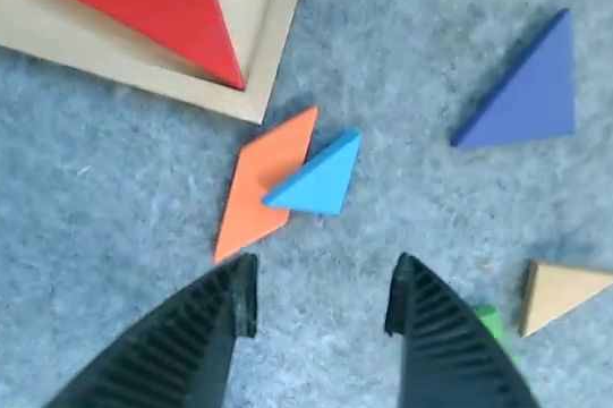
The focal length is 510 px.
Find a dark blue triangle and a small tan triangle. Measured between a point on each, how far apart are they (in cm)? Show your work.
Dark blue triangle: pixel (526, 90), depth ≈ 19.6 cm
Small tan triangle: pixel (562, 291), depth ≈ 21.1 cm
Difference across the image ≈ 8.3 cm
Depth difference = 21.1 − 19.6 = 1.5 cm
Straight-line distance = √(difference across the image² + depth difference²) = √(8.3² + 1.5²) = 8.4 cm
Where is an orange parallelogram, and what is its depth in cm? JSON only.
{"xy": [267, 183], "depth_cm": 20.0}
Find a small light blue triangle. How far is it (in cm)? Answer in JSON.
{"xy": [313, 178], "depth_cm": 19.3}
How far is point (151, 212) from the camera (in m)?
0.209
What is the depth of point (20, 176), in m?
0.204
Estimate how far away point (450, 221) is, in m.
0.215
